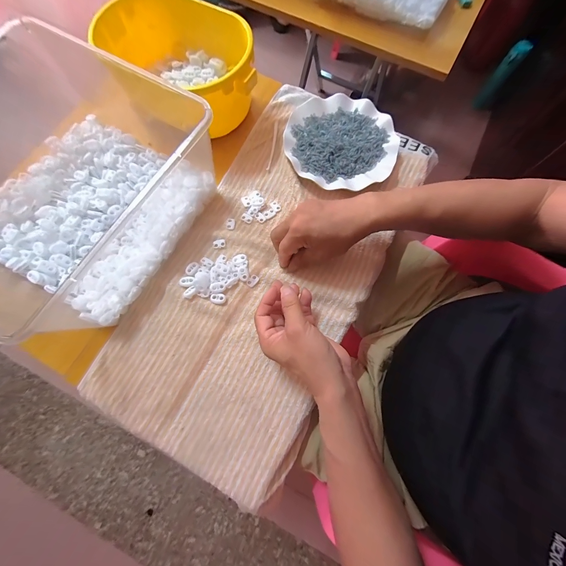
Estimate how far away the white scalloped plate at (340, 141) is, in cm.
41.6
